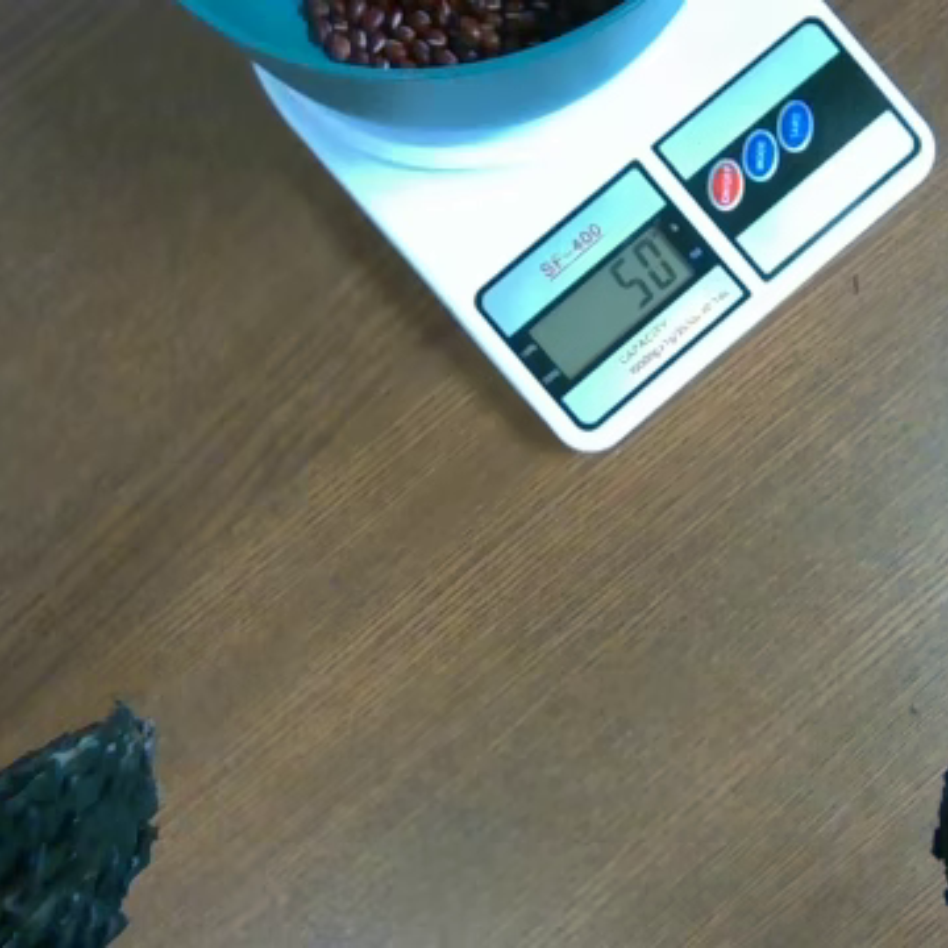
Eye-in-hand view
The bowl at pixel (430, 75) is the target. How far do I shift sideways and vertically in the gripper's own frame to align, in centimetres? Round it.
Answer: 3 centimeters left / 7 centimeters up
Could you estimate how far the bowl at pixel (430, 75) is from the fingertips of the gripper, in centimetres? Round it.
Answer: about 15 centimeters
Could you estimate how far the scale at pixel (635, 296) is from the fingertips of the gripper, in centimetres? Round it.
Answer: about 19 centimeters
